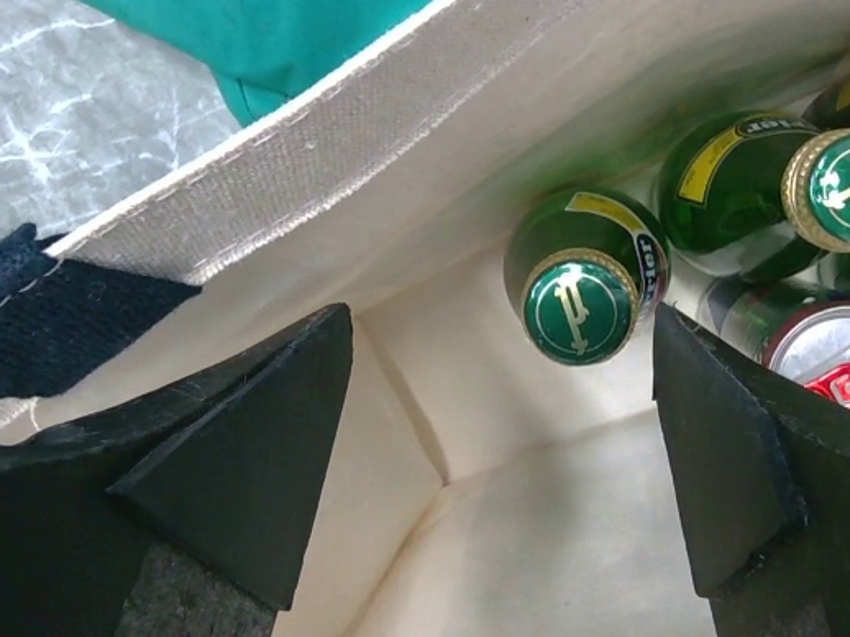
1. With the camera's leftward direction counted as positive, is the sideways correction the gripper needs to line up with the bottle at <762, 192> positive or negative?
negative
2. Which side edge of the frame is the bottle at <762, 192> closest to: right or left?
right
